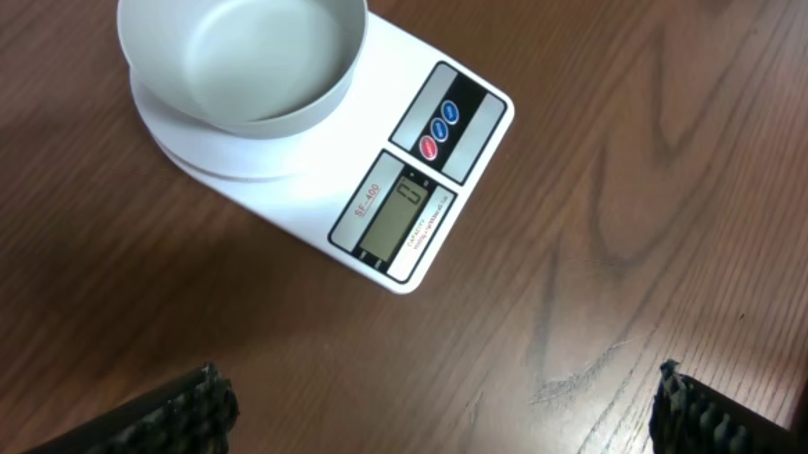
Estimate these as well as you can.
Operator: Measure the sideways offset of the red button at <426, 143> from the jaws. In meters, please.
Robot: My estimate is 0.014 meters left.
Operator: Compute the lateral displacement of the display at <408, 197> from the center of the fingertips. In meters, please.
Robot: For the display at <408, 197>: 0.025 meters left.
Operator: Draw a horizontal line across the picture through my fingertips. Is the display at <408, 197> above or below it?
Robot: The display at <408, 197> appears above the fingertips in the picture.
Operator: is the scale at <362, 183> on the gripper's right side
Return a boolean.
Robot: false
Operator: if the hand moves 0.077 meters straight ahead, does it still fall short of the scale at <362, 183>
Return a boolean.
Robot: true
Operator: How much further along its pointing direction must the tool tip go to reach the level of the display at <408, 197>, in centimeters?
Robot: 19.4 centimeters along the approach axis.
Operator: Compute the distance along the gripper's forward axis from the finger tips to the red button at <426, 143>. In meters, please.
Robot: I'd say 0.216 meters.
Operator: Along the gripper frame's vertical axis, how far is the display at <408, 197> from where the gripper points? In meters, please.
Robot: It's 0.028 meters down.
